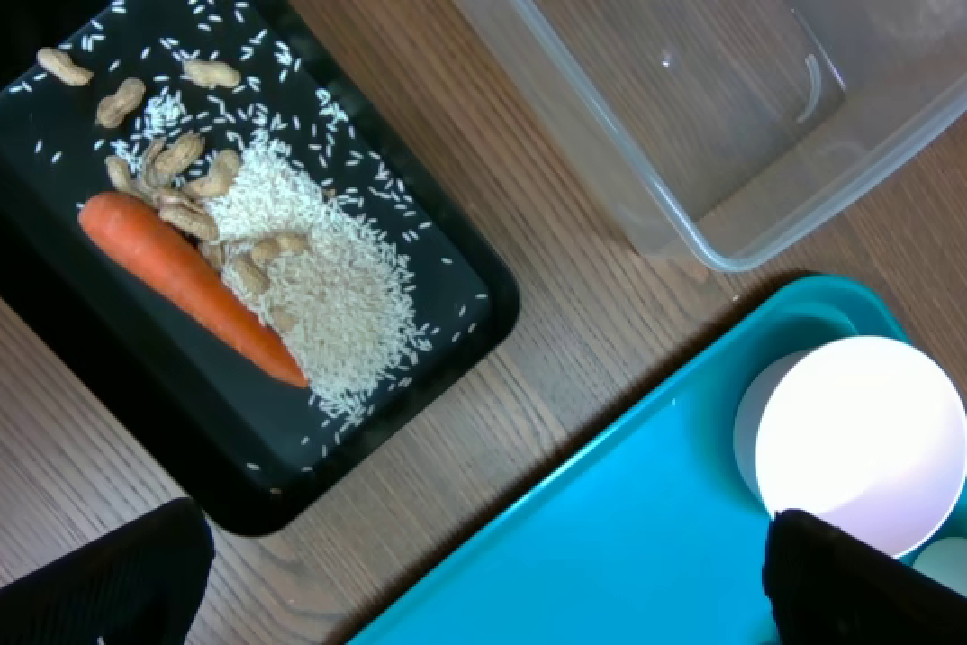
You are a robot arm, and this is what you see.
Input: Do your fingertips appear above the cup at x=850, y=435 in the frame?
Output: nope
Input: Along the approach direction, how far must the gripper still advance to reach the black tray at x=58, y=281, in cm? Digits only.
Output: 20.7
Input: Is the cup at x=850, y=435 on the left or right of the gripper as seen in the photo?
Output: right
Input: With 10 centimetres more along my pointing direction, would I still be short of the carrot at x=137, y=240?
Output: yep
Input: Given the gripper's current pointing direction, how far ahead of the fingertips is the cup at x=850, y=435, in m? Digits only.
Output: 0.201
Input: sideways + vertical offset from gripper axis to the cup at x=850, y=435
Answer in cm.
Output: 20.7 to the right; 13.1 down
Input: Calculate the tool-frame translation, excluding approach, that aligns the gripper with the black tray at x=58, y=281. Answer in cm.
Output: 22.2 to the left; 3.9 down
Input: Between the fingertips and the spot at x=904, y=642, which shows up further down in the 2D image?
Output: the spot at x=904, y=642
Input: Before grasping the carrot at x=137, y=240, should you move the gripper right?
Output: nope
